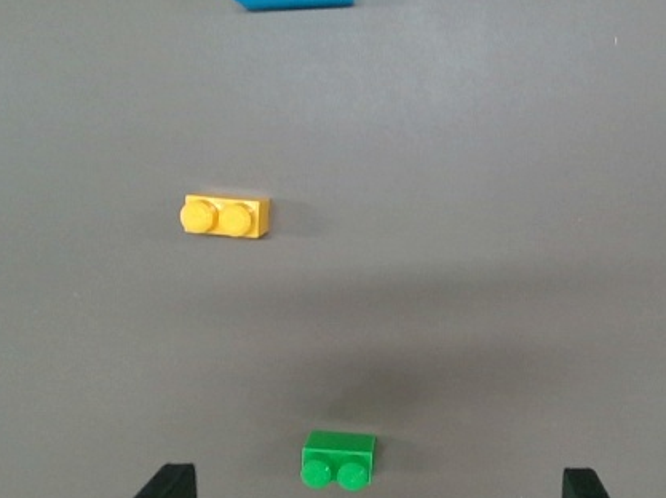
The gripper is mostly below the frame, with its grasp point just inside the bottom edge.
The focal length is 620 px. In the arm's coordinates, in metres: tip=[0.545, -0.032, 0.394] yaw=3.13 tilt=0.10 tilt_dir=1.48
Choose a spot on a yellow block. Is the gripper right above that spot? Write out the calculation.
Yellow block: at (222, 216)
Spot straight below the gripper: (413, 234)
Offset right in the picture ~ -0.156 m
Offset up in the picture ~ 0.024 m
Picture right, in the arm's axes = (cos(yaw), sin(yaw)) = (cos(3.13), sin(3.13)) = (-1.000, 0.012)
Picture up, in the arm's axes = (-sin(yaw), cos(yaw)) = (-0.012, -1.000)
Move = offset right * picture right + offset up * picture up = -0.156 * (-1.000, 0.012) + 0.024 * (-0.012, -1.000) = (0.156, -0.026) m
Target = tip + move = (0.545, -0.032) + (0.156, -0.026) = (0.701, -0.058) m
Distance to move = sqrt(0.156**2 + (-0.026)**2) = 0.158 m
Lined up (within 0.02 m)? 0.158 >= 0.02, so no
